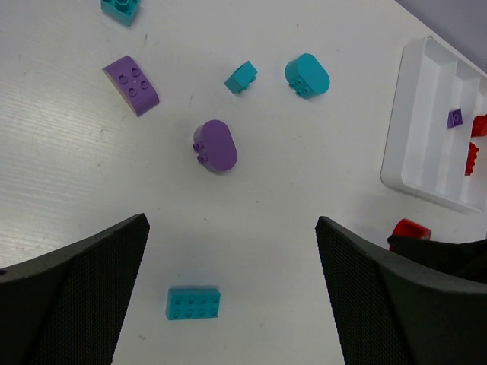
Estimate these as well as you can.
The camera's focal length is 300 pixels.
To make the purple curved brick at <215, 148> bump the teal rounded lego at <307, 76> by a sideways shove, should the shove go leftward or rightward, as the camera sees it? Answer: rightward
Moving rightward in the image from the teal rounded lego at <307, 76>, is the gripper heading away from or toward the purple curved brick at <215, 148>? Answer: away from
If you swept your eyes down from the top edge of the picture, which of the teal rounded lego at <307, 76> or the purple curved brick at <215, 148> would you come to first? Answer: the teal rounded lego
